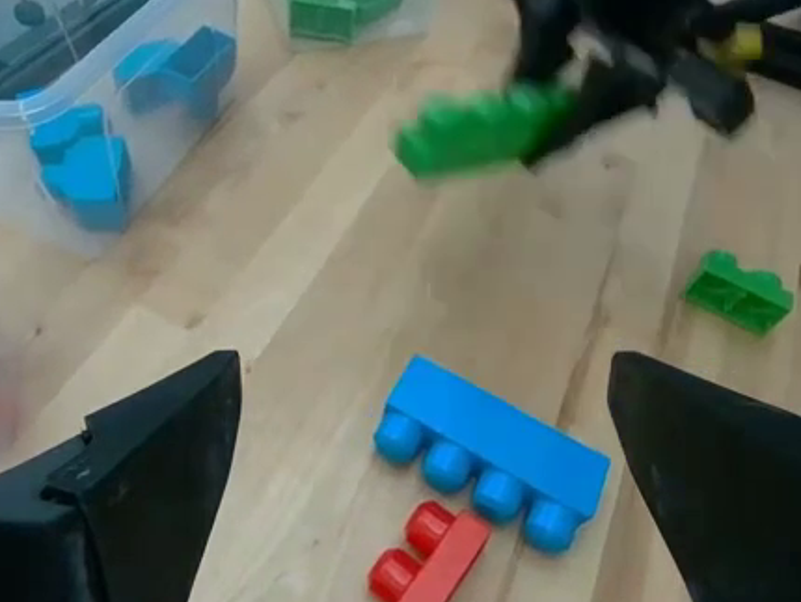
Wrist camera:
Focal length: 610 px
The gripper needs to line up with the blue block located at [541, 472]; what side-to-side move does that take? Right 9.0 cm.
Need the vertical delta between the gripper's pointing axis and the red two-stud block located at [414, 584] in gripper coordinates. Down 19.1 cm.
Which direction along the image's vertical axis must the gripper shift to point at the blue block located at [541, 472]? Down.
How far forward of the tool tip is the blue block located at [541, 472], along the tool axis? 18.6 cm.
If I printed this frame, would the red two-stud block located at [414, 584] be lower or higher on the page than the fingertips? Lower.
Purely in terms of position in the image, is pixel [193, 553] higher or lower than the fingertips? Lower.
